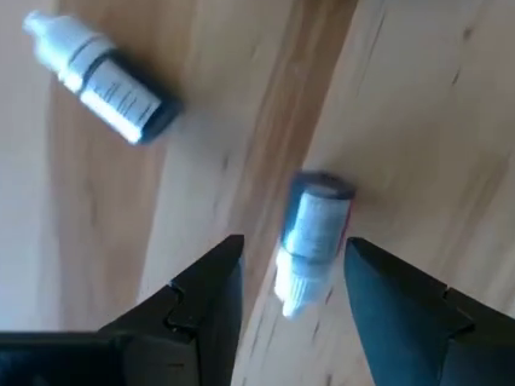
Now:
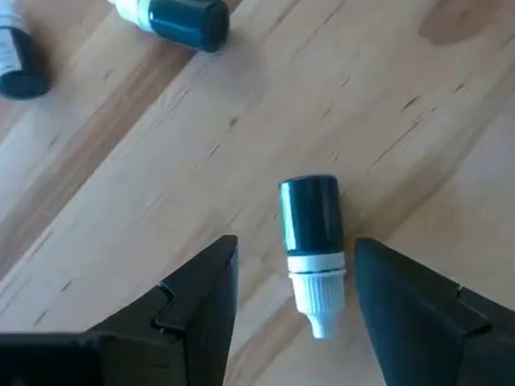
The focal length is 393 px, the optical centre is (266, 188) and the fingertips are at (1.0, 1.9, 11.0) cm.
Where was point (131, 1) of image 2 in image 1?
out of view
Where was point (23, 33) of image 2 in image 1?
[120, 53]
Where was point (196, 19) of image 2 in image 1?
out of view
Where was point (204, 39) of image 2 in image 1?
out of view
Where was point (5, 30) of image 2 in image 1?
[107, 62]
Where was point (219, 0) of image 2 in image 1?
out of view
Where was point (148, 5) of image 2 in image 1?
out of view
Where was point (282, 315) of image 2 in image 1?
out of view
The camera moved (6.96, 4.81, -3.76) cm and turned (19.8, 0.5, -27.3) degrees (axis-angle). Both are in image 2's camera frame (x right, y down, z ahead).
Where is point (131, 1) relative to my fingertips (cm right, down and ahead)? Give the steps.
In image 1: out of view, so can't triangulate
Depth by eye ~ 14.4 cm
Right of the camera = (x - centre x) * depth / focal length = (131 - 266) * 14.4 / 393 = -4.9 cm
Down from the camera = (y - centre y) * depth / focal length = (1 - 188) * 14.4 / 393 = -6.9 cm
From the fingertips = (right, down, depth) - fingertips = (-4.9, -6.9, 14.4) - (1.0, 1.9, 11.0) = (-5.9, -8.8, 3.4) cm
Between the fingers? no
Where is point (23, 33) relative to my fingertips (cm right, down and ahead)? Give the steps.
In image 1: (120, 53)
Lens distortion: small
Without the rotation = (120, 53) rotated by (-19.8, -0.5, 27.3) degrees = (170, 141)
Disparity in x = 170 - 23 = 147 px
Pixels from centre = 170 - 266 = -96 px
Depth = (focal length * move right - pixels from centre * move ahead) / disparity = (393 * 6.96 - (-96) * (-3.76)) / 147 = (2735.28 - 360.96) / 147 = 2374.32 / 147 = 16.2 cm
Right of the camera = (x - centre x) * depth / focal length = (23 - 266) * 16.2 / 393 = -10.0 cm
Down from the camera = (y - centre y) * depth / focal length = (33 - 188) * 16.2 / 393 = -6.4 cm
From the fingertips = (right, down, depth) - fingertips = (-10.0, -6.4, 16.2) - (1.0, 1.9, 11.0) = (-11.0, -8.3, 5.2) cm
Between the fingers? no
